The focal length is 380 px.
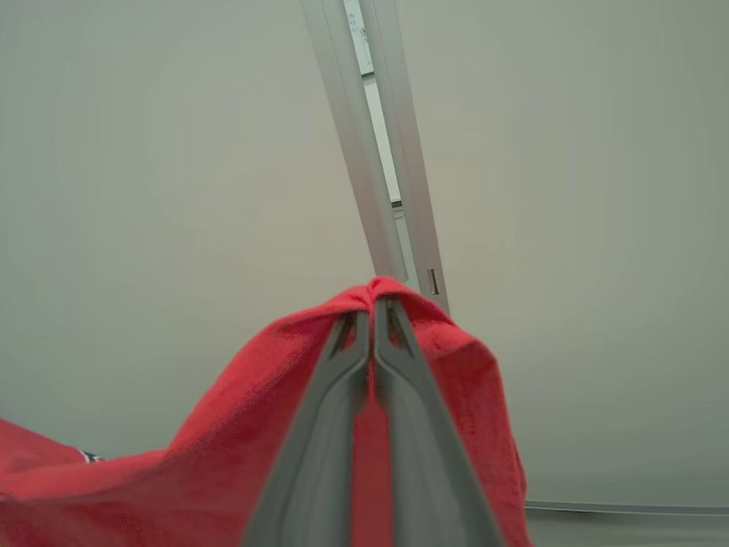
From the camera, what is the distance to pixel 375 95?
1.286 ft

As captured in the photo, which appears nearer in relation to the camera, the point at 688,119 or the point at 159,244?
the point at 688,119

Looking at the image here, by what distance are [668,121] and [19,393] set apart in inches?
42.11

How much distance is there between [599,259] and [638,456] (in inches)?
12.51

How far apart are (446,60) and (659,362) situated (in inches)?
17.12

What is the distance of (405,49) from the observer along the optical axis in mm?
370

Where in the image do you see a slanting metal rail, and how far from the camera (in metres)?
(374, 152), 0.415 metres

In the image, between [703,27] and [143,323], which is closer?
[703,27]

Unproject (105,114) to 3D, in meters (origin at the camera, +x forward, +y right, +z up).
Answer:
(0.441, -0.314, 0.194)

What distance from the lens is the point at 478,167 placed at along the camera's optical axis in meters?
0.401

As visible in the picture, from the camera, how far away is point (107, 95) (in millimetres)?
432

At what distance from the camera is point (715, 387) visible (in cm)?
45.8

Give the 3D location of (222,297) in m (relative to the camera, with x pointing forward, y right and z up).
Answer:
(0.518, -0.196, -0.033)

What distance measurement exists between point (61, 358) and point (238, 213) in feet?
1.485

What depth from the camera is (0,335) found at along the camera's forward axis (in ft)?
2.036

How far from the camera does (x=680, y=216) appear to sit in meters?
0.386

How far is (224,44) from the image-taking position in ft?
1.289

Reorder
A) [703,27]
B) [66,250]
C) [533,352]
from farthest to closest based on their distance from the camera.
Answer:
[66,250], [533,352], [703,27]
